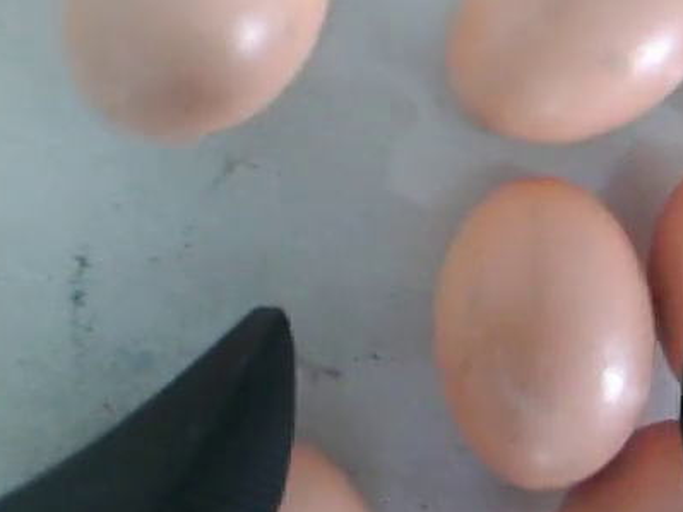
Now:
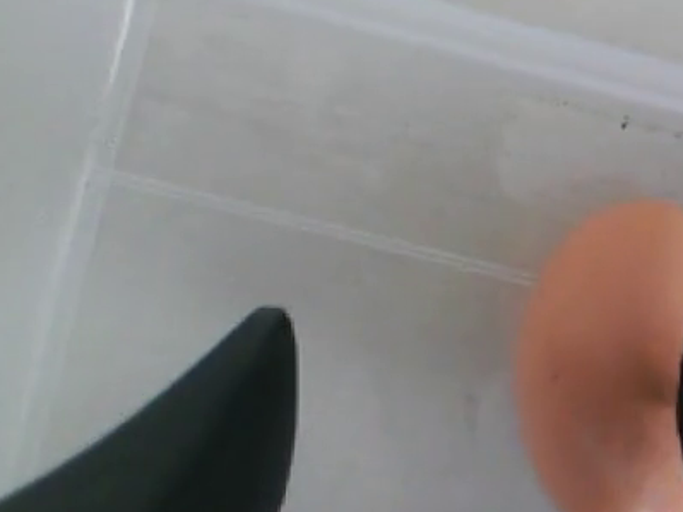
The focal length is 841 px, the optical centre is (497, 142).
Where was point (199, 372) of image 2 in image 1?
on the gripper
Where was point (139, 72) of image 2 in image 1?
out of view
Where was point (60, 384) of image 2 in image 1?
out of view
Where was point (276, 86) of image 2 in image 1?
out of view
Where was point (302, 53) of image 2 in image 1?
out of view
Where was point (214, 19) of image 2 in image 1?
out of view
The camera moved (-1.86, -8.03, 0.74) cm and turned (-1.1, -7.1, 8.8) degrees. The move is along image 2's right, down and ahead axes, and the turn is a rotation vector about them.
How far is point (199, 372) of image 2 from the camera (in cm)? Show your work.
Match in image 1: it moves with the camera, so can't triangulate
Estimated depth ≈ 9.6 cm
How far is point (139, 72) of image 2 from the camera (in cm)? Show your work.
Match in image 1: out of view, so can't triangulate
Estimated depth ≈ 18.1 cm
